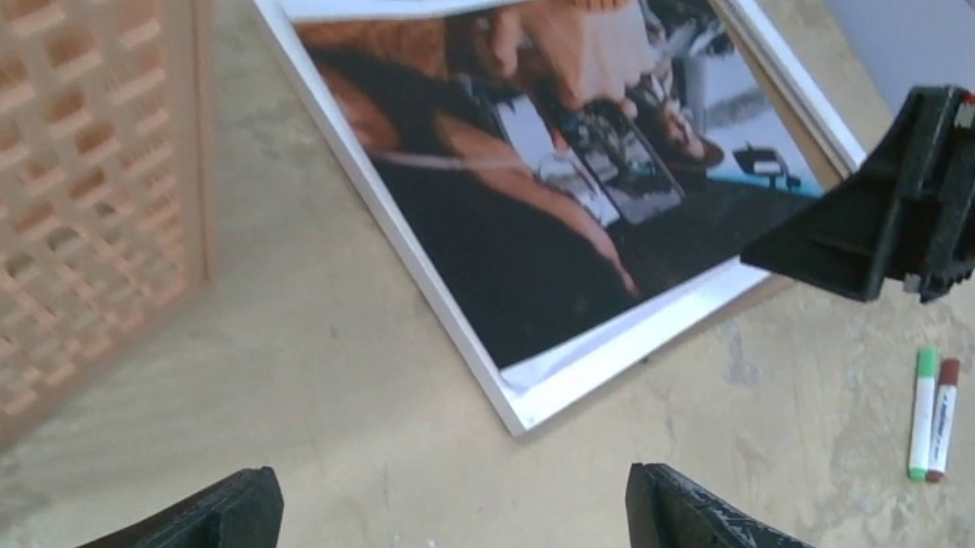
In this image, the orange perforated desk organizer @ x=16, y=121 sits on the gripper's left.
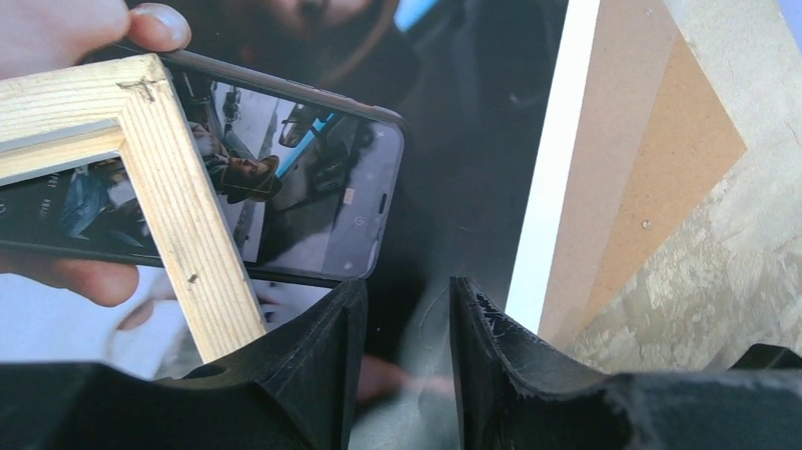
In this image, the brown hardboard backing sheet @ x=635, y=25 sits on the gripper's right.
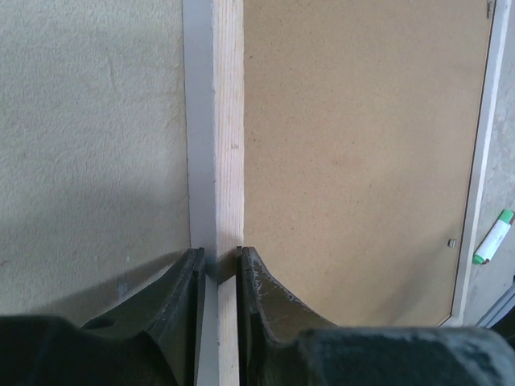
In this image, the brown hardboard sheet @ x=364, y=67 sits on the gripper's right.
